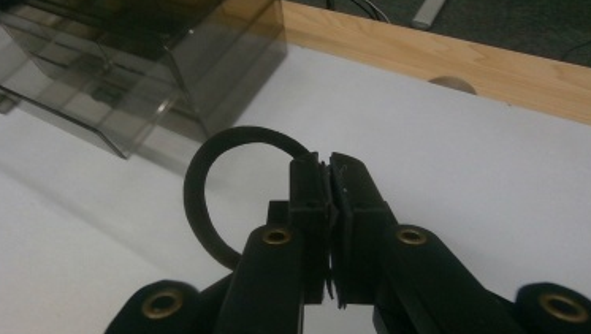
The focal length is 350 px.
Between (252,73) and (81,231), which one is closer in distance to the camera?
(81,231)

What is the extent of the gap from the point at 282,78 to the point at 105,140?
186 mm

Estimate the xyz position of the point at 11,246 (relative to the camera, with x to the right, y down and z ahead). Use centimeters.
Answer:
(-22.3, 6.2, 26.5)

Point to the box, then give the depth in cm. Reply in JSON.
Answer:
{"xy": [137, 46], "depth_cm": 23.6}

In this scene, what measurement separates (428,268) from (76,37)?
0.30 metres

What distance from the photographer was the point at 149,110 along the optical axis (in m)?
0.22

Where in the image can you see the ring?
[206,182]

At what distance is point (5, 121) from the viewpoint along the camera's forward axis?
13.51 inches

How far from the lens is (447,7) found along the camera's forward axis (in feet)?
4.59

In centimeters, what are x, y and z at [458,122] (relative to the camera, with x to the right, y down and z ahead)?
(13.8, -3.8, 29.2)

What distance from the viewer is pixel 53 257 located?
257mm

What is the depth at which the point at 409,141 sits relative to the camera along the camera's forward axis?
0.938ft

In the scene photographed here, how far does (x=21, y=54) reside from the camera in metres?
0.27

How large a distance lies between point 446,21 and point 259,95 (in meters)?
1.30

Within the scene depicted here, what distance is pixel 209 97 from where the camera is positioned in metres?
0.27

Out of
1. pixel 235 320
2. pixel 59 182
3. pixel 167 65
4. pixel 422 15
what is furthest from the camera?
pixel 422 15

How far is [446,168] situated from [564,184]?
0.08 meters

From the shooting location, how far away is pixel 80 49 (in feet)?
0.92

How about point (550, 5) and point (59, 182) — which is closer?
point (59, 182)
